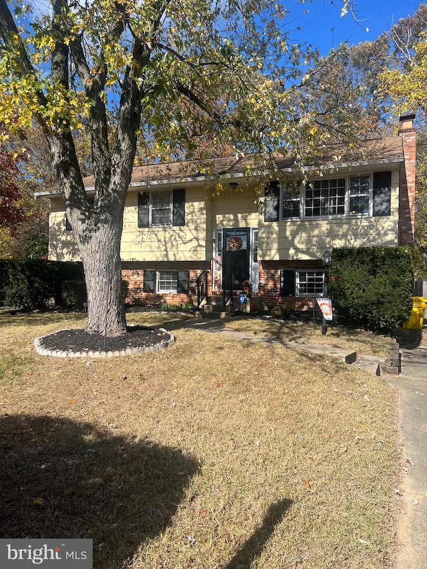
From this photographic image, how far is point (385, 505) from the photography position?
9.75 ft

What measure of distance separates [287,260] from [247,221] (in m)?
2.26

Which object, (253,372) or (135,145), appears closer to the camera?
(253,372)

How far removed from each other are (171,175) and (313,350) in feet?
29.5

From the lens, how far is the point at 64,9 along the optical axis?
583 centimetres

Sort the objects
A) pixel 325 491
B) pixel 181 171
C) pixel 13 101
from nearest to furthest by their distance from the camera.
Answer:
pixel 325 491 < pixel 13 101 < pixel 181 171

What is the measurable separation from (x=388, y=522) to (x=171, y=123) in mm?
8792

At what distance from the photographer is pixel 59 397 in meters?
4.93

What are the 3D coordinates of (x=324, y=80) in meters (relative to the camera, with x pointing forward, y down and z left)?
(7.63, -4.35, -2.37)

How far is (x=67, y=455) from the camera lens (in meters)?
3.46

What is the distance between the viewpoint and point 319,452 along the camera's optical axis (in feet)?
12.4

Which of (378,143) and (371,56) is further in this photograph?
(371,56)

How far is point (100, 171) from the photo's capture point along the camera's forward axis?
7.27 meters

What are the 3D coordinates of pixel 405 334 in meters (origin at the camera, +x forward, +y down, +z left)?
(11.61, 1.62, -6.23)

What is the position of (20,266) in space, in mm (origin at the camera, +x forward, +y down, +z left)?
(13328, -670, 7181)

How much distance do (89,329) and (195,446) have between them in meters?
4.41

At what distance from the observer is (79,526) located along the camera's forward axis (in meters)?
2.51

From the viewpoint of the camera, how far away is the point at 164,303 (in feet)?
48.5

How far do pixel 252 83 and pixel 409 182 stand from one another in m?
8.49

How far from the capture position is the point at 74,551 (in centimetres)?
230

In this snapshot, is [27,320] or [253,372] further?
[27,320]

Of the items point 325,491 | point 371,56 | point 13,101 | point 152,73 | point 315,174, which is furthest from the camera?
point 371,56

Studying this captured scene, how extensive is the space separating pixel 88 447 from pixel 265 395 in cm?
256
